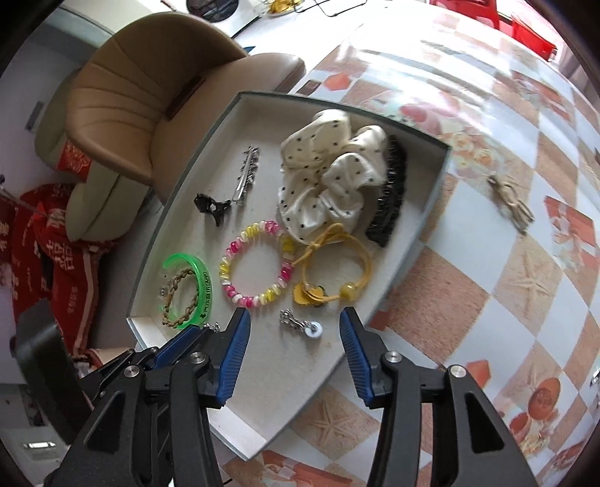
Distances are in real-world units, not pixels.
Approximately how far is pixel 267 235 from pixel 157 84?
29.84 inches

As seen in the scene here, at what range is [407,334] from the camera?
0.466 feet

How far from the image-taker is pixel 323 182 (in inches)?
5.80

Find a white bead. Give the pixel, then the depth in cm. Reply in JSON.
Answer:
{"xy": [314, 330], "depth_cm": 15.8}

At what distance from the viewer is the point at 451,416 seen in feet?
0.156

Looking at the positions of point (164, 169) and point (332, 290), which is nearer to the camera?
point (332, 290)

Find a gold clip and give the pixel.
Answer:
(512, 204)

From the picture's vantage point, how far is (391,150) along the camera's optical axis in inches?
5.38

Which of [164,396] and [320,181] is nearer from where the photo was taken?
[164,396]

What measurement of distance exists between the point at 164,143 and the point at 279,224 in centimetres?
55.6

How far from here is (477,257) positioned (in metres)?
0.128

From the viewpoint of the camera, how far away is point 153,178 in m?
0.510

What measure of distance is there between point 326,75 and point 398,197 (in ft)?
0.568

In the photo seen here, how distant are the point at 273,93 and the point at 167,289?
0.226m

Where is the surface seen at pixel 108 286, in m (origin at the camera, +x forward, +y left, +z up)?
(1.284, 1.365, -0.226)

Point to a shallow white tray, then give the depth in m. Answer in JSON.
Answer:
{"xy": [259, 427], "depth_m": 0.171}

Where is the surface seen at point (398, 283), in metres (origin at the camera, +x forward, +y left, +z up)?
(0.150, -0.073, -0.020)

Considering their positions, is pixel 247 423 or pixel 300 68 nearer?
pixel 247 423

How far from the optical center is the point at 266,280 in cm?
18.4

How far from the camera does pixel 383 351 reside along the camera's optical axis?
0.269 feet
